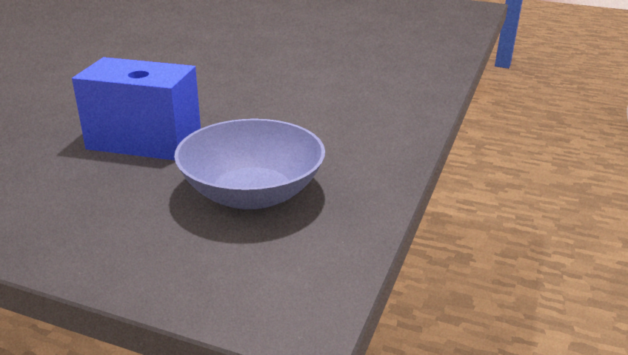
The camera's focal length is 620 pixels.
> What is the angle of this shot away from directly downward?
~59 degrees
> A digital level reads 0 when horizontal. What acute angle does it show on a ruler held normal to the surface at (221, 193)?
~25 degrees
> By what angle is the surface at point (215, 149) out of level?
~54 degrees
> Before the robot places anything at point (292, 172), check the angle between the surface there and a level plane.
~39 degrees
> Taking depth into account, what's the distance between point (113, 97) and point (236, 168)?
~0.13 m
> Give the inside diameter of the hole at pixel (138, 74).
~0.02 m
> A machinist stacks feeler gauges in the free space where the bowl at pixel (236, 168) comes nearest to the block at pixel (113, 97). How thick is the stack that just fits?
~0.03 m
